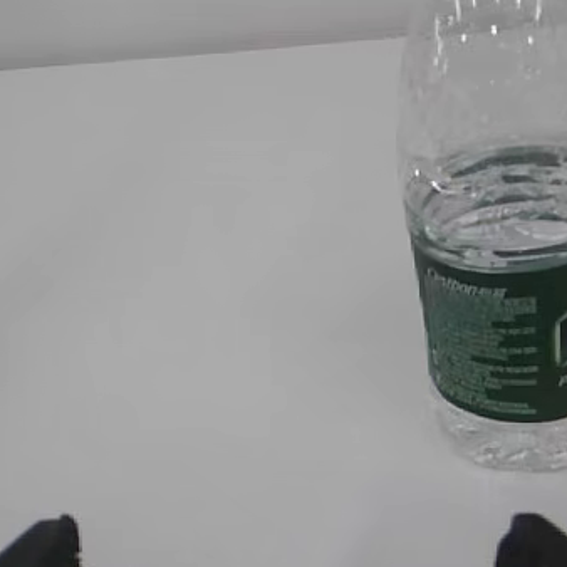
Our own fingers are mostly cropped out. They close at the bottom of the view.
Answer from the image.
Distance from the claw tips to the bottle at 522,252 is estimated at 0.116 m.
